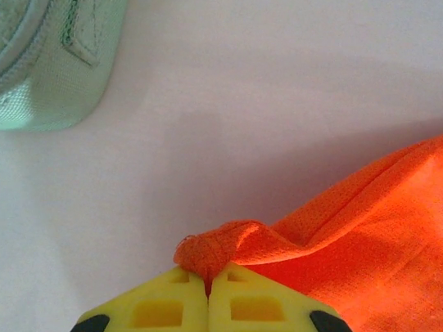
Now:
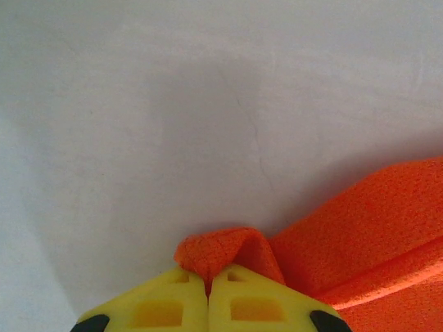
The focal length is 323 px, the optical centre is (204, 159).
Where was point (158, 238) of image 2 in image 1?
[159, 248]
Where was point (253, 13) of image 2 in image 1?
[212, 134]
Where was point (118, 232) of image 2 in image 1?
[137, 245]
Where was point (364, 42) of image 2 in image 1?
[267, 149]
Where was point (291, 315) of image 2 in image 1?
on the gripper
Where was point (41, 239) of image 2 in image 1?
[95, 247]
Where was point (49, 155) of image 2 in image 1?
[103, 202]
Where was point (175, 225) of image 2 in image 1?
[169, 241]
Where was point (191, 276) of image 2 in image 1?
on the gripper
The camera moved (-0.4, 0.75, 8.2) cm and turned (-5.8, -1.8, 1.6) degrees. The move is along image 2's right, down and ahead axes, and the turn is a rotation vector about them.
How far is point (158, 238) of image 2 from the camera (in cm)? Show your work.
Match in image 1: (159, 248)
Lens distortion: small
Corrected for the turn = (159, 248) rotated by (5.8, 1.8, -1.6) degrees = (172, 214)
Disparity in y = 214 − 238 = -24 px
Pixels from centre = 214 − 159 = 55 px
Depth = (focal length × move down − pixels from centre × move ahead) / disparity = (323 × 0.75 − 55 × 8.2) / (-24) = (242.25 − 451) / (-24) = -208.75 / (-24) = 8.7 cm
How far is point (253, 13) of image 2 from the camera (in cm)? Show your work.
Match in image 1: (212, 134)
Lens distortion: small
Corrected for the turn = (212, 134) rotated by (5.8, 1.8, -1.6) degrees = (221, 100)
Disparity in y = 100 − 13 = 87 px
Pixels from centre = 100 − 159 = -59 px
Depth = (focal length × move down − pixels from centre × move ahead) / disparity = (323 × 0.75 − (-59) × 8.2) / 87 = (242.25 − (-483.8)) / 87 = 726.05 / 87 = 8.3 cm
